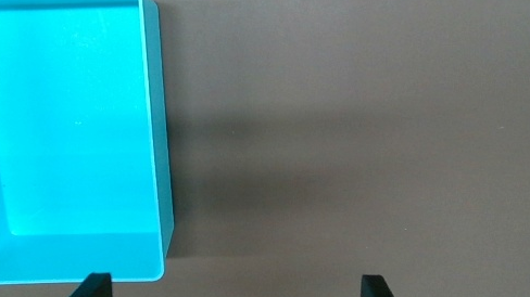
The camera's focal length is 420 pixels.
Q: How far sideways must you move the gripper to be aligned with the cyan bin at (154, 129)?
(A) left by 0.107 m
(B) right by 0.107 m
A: (A) left by 0.107 m
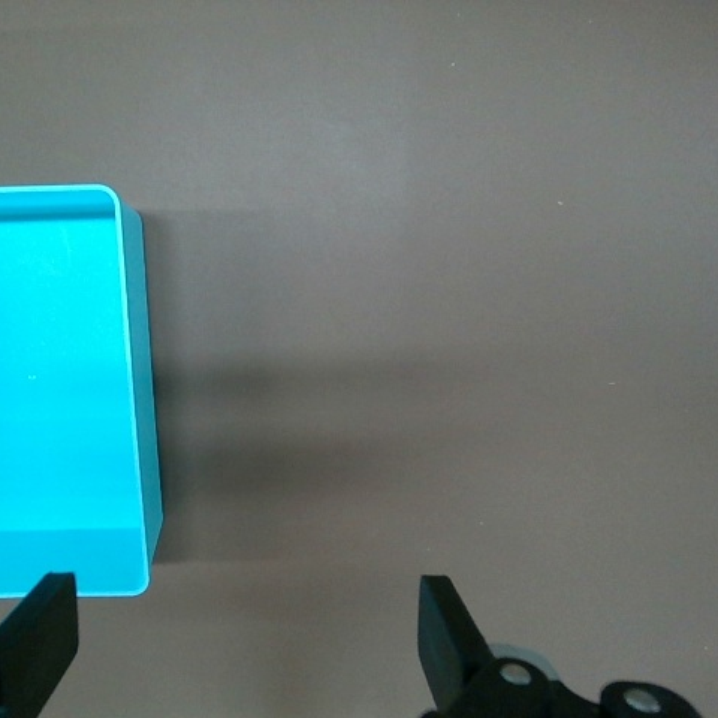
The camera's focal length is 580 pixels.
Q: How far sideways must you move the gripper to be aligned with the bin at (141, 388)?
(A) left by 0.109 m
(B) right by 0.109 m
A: (A) left by 0.109 m
